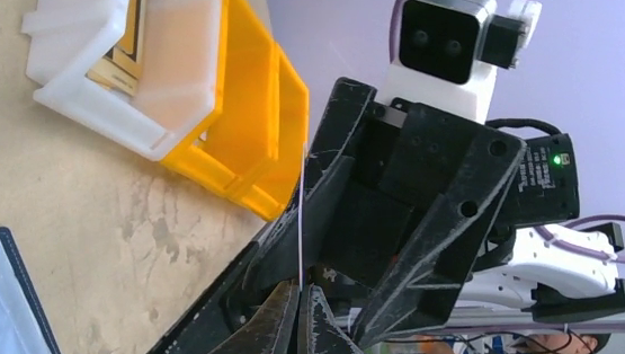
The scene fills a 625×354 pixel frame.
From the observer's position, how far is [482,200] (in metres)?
0.217

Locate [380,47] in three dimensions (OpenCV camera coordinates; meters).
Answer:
(0.106, -0.201, 0.771)

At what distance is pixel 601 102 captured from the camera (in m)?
0.698

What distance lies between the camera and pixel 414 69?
0.874 ft

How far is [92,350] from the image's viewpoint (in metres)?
0.354

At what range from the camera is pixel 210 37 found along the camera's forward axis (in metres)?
0.418

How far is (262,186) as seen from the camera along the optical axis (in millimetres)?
622

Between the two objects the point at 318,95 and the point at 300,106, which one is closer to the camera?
the point at 300,106

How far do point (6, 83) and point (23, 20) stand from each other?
47mm

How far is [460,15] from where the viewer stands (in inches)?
9.22

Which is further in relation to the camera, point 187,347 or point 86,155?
point 187,347

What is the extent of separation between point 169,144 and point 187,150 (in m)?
0.025

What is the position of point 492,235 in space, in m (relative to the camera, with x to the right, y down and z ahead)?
(0.129, 0.042, 0.340)

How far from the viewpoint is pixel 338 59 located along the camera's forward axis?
794mm

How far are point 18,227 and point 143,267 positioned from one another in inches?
5.05

